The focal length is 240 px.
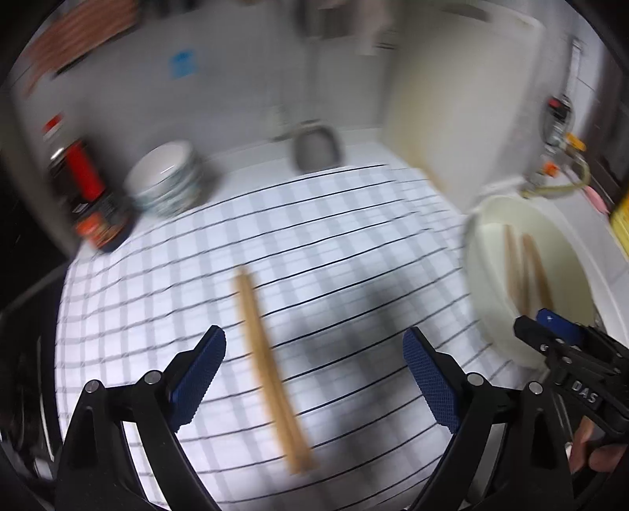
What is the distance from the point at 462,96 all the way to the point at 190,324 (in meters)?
0.519

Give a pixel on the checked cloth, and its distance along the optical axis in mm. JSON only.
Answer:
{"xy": [333, 243], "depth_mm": 327}

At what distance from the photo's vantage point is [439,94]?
0.998 ft

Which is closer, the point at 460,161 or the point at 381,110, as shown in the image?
the point at 460,161

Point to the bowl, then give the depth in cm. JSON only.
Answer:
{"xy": [492, 275], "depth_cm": 21.5}

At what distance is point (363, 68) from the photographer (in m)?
0.352

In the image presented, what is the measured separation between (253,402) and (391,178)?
0.400 m

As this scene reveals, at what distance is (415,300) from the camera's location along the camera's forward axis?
0.920ft

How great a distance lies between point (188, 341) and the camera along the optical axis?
0.791 ft

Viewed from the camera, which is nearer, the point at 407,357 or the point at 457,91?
the point at 407,357

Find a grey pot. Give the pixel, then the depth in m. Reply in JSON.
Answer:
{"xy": [316, 147], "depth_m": 0.369}

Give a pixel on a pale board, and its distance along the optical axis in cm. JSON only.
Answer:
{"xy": [451, 118], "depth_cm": 30.9}

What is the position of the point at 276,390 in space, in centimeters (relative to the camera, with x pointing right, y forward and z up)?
(-3.8, 21.6, -12.8)

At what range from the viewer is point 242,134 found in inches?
15.26

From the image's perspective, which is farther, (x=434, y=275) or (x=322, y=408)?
(x=434, y=275)

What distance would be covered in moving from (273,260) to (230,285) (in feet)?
0.209

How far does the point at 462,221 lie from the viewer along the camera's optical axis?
367 millimetres

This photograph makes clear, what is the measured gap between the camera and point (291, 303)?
0.905 feet

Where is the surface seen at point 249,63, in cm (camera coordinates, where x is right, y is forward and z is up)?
(-10.5, 28.1, 32.1)

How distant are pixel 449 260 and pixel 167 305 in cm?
39.2

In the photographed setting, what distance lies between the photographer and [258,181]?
16.17 inches
